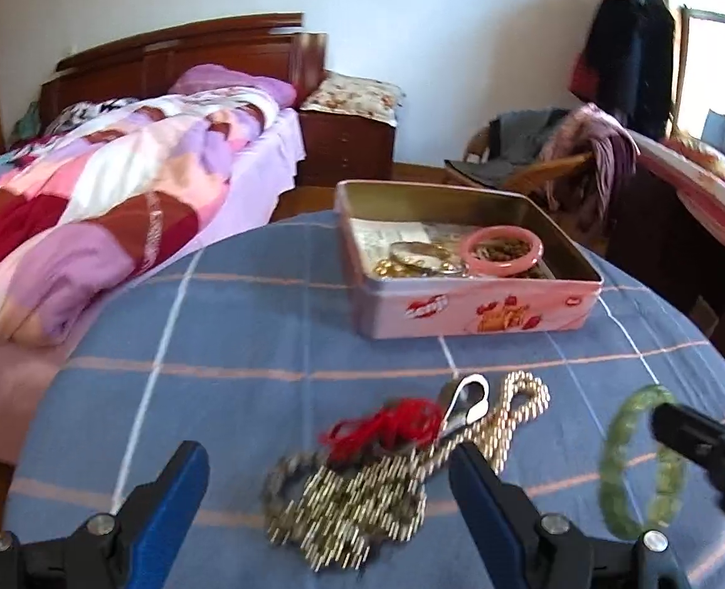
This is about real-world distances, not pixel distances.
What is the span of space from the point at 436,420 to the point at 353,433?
0.038 m

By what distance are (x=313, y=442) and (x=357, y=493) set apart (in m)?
0.039

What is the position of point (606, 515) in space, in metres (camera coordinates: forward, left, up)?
(0.149, -0.135, -0.110)

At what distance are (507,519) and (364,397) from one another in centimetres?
14.3

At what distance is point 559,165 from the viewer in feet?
3.217

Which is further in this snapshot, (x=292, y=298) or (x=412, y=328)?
(x=292, y=298)

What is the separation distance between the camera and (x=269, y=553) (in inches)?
5.05

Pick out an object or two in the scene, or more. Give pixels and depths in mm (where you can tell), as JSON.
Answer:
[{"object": "pearl necklace", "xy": [512, 414]}, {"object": "silver clasp", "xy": [461, 399], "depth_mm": 199}, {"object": "red tassel", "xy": [380, 430], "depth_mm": 160}, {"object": "patchwork quilt", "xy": [54, 245], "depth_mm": 402}]

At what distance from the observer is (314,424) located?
18.9 centimetres

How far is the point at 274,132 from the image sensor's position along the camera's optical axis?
1.497 metres

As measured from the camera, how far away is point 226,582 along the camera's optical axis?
113 mm

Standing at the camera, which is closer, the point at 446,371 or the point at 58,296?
the point at 446,371

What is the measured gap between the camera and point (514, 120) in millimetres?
1360

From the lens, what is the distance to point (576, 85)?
1.779 metres

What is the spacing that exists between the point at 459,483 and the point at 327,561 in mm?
71

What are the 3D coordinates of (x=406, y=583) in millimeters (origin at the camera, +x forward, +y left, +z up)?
(124, -21, -116)

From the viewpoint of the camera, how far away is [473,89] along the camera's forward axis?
82.56 inches

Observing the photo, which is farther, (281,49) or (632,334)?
(281,49)
